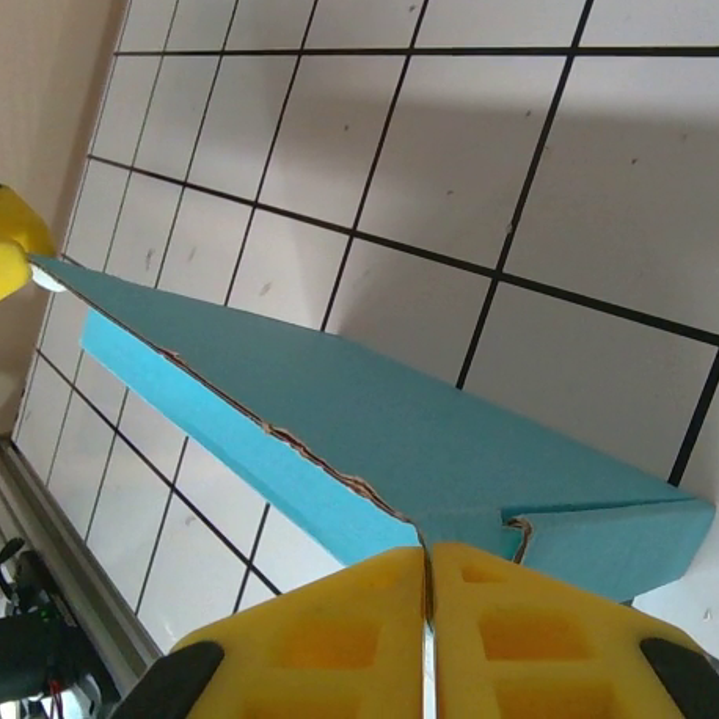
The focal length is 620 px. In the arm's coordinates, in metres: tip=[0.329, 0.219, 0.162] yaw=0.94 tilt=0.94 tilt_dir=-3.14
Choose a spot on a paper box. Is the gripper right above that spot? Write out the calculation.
Paper box: at (383, 423)
Where the gripper would land: (595, 550)
Error right in the image ≈ -0.052 m
Error up in the image ≈ 0.032 m
Image right, in the arm's axes = (cos(yaw), sin(yaw)) = (cos(0.94), sin(0.94)) = (0.590, 0.808)
Image up, in the arm's axes = (-sin(yaw), cos(yaw)) = (-0.808, 0.590)
Move = error right · image right + error up · image up = -0.052 · (0.590, 0.808) + 0.032 · (-0.808, 0.590) = (-0.057, -0.023) m
Target = tip + move = (0.329, 0.219) + (-0.057, -0.023) = (0.272, 0.196) m
Length of the move = √((-0.057)² + (-0.023)²) = 0.061 m
Lined up (within 0.02 m)? 0.061 ≥ 0.02, so no
